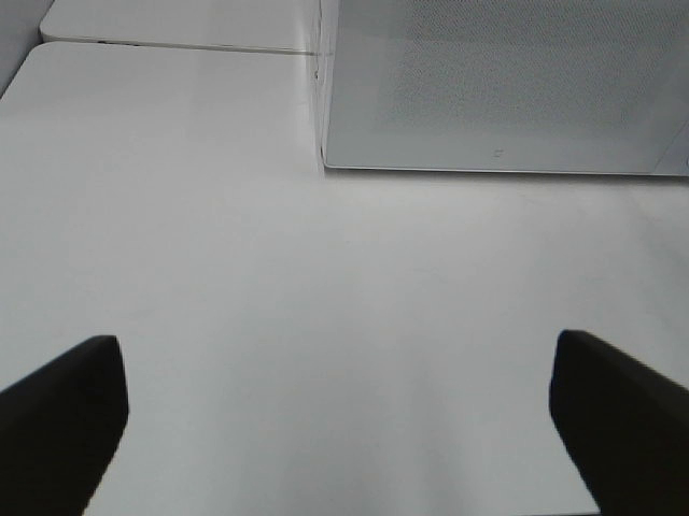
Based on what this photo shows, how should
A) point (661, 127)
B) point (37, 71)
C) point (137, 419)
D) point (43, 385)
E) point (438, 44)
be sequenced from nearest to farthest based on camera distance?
point (43, 385)
point (137, 419)
point (438, 44)
point (661, 127)
point (37, 71)

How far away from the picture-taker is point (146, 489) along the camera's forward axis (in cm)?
32.6

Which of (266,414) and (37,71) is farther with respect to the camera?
(37,71)

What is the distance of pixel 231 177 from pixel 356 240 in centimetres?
14.0

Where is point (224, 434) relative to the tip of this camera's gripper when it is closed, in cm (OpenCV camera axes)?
(-7.7, 10.0, 23.0)

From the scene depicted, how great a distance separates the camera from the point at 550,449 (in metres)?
0.359

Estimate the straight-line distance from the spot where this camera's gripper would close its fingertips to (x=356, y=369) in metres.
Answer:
0.276

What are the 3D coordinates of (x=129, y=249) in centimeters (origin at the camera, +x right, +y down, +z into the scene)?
(-17.8, 1.3, 44.7)

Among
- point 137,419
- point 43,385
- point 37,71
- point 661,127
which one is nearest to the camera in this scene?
point 43,385

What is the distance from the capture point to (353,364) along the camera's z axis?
39.1cm

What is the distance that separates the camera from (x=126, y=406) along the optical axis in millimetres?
122

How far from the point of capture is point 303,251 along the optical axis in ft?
1.507

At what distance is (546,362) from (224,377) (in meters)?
0.238

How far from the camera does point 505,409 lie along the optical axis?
0.376m

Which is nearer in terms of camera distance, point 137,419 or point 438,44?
point 137,419

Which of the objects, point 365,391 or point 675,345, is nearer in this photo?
point 365,391

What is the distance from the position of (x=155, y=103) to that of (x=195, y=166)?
11.5 centimetres

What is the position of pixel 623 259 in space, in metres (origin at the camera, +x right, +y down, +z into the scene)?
(0.251, 0.022, 0.478)

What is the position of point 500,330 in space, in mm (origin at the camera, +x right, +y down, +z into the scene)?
(124, 76, 419)

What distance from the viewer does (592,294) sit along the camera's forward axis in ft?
1.475

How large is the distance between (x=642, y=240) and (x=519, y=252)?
0.121m

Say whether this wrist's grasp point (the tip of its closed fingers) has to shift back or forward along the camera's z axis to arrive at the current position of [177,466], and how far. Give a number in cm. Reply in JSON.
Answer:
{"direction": "forward", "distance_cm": 21.5}

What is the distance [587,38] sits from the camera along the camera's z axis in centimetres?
41.9

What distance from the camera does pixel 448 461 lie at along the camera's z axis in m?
0.349

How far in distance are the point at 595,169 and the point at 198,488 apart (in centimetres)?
44.9

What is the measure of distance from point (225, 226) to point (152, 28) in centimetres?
36.2

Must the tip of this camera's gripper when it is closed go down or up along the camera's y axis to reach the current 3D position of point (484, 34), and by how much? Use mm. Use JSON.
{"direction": "up", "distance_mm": 186}
